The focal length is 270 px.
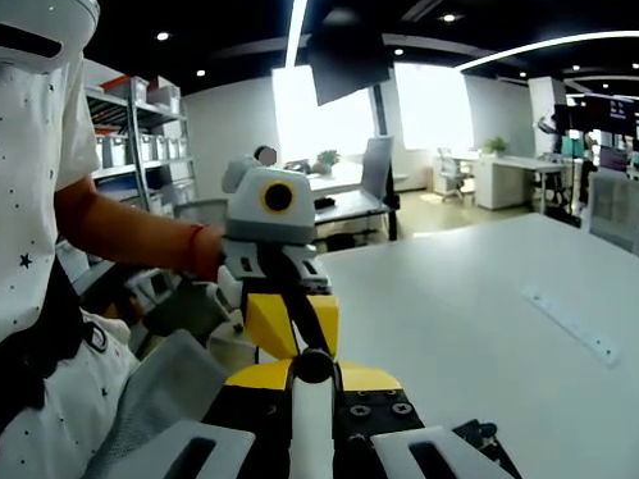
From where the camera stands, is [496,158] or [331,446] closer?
[331,446]

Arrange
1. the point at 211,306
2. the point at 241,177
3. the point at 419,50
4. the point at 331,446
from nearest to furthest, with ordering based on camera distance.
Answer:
1. the point at 241,177
2. the point at 331,446
3. the point at 211,306
4. the point at 419,50

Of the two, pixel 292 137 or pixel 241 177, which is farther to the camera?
pixel 292 137

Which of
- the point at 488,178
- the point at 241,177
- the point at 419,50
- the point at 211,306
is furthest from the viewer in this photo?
the point at 419,50

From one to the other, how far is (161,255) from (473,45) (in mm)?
5046

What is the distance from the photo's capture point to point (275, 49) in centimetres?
340.9

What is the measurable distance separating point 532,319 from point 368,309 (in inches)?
14.09

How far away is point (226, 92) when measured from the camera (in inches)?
155.83

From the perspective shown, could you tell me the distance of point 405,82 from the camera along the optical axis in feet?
13.672

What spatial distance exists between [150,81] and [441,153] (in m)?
4.611

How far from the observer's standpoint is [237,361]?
4.499 feet

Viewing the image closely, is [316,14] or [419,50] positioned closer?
[316,14]

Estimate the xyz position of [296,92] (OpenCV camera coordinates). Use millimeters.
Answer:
(-362, -2434, 4034)

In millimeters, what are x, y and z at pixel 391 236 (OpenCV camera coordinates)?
(281, -11, 1039)

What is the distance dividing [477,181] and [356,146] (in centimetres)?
206.2

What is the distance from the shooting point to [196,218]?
146.8cm

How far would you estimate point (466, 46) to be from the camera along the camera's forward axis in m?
3.169

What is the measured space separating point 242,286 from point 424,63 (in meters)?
5.510

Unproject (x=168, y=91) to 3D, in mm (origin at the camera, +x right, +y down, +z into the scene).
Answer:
(-1666, -1646, 2350)

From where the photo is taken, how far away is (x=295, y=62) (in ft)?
12.726

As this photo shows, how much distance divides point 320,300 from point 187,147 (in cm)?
348.6

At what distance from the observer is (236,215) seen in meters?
0.221

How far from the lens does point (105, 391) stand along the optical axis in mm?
168
